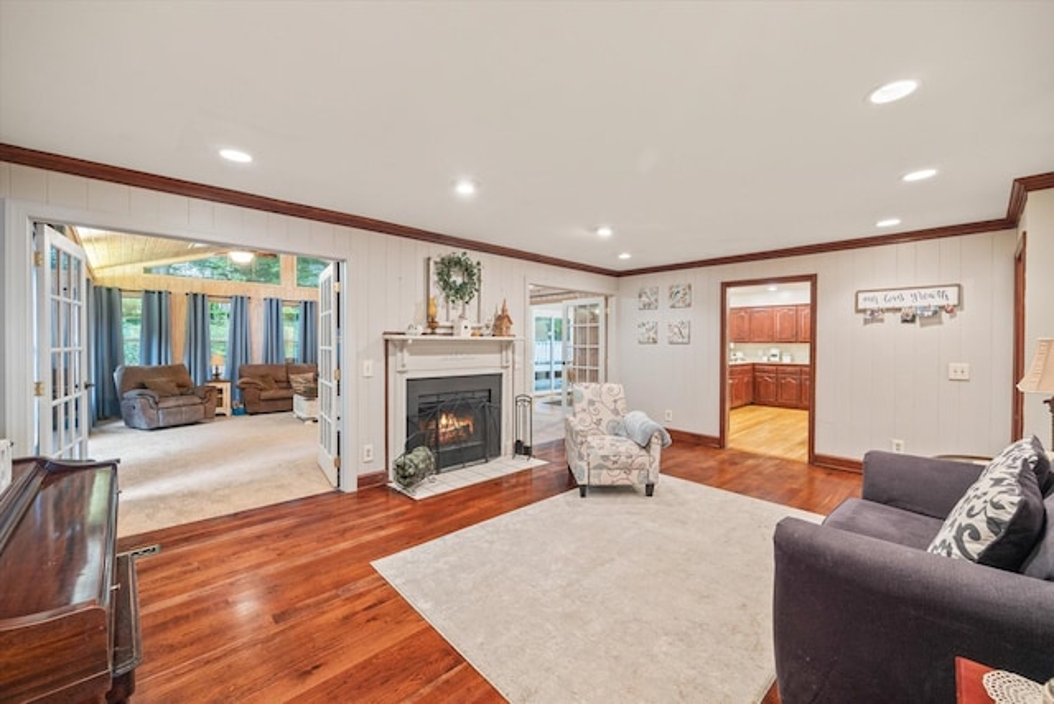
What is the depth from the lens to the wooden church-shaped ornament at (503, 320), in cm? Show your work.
Opposite edges: (504, 298), (498, 336)
True size across the line of sight: about 40.3 cm
Apparent size = sqrt((504 - 498)^2 + (336 - 298)^2) = 38 px
Focal length: about 440 px
Depth = focal length * true size / apparent size = 440 * 40.3 / 38 = 466.6 cm
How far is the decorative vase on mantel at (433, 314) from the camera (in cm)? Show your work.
Opposite edges: (433, 295), (433, 333)
True size across the line of sight: about 35.6 cm
Apparent size = 333 - 295 = 38 px
Depth = focal length * true size / apparent size = 440 * 35.6 / 38 = 412.2 cm
